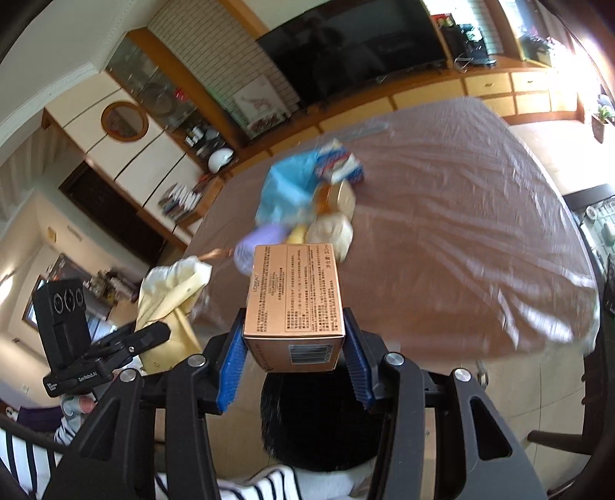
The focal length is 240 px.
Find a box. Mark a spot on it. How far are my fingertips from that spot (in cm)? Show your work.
Where the fingertips would meet: pixel (298, 325), depth: about 12.9 cm
Box: pixel (293, 330), depth: about 9.5 cm
Forward = object depth - fingertip depth = 9.5 - 12.9 = -3.4 cm
Right of the fingertips: about -0.3 cm
Down from the fingertips: about -0.8 cm
Distance = sqrt(forward^2 + right^2 + down^2) = sqrt((-3.4)^2 + (-0.3)^2 + (-0.8)^2) = 3.5 cm
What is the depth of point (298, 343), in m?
0.096
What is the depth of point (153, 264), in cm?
311.4
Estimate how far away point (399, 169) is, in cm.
28.4
